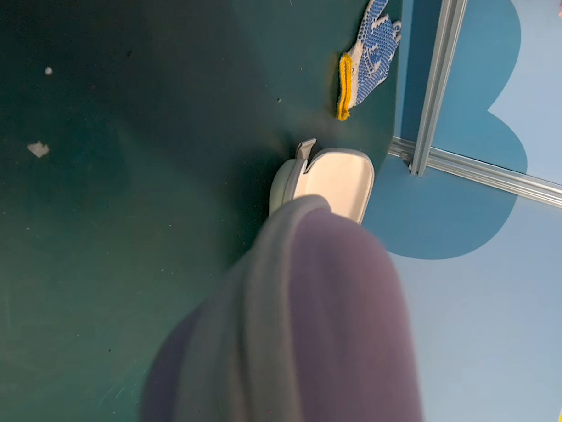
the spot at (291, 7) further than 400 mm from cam no
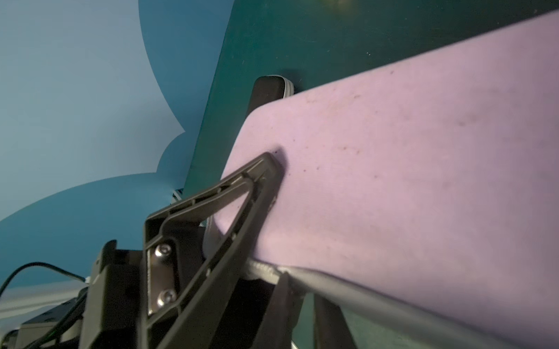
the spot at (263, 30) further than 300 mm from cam yes
